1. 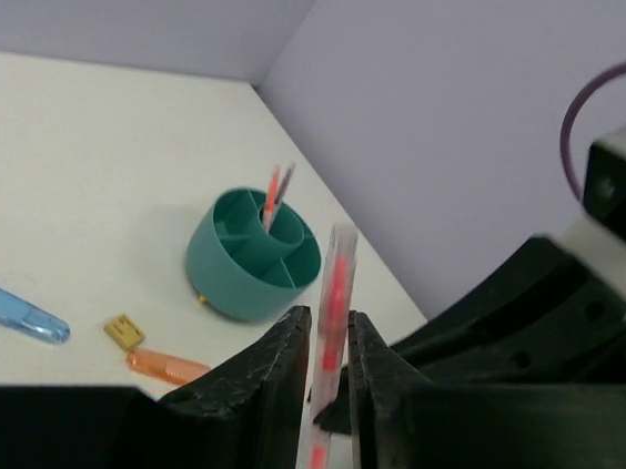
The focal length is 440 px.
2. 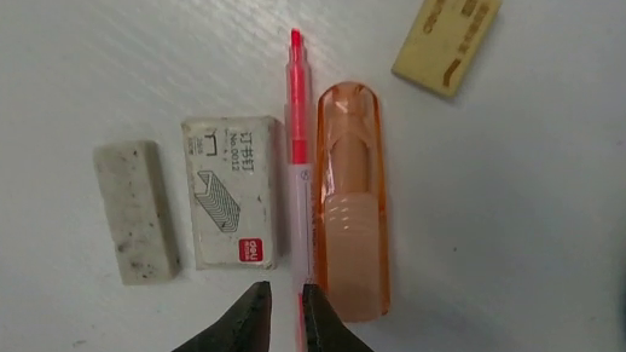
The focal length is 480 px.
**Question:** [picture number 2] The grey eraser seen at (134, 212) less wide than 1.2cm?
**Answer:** No.

